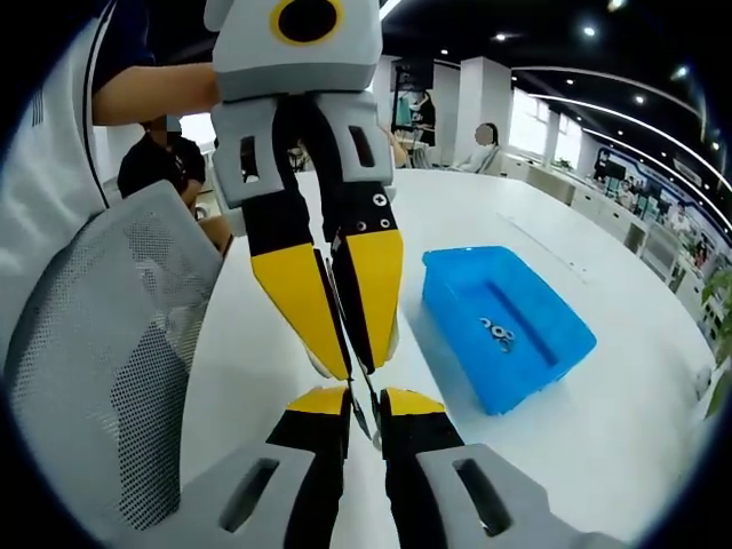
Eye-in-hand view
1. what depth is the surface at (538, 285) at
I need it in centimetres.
That's 21.6 cm.
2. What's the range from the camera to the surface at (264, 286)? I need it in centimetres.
I'd say 7.1 cm.
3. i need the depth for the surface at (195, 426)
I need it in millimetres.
Somewhere near 129 mm.
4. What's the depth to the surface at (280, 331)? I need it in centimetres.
It's about 22.0 cm away.
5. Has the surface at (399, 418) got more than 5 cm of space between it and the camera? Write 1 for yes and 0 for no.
1
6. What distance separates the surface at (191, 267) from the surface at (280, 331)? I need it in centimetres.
18.7 cm or so.
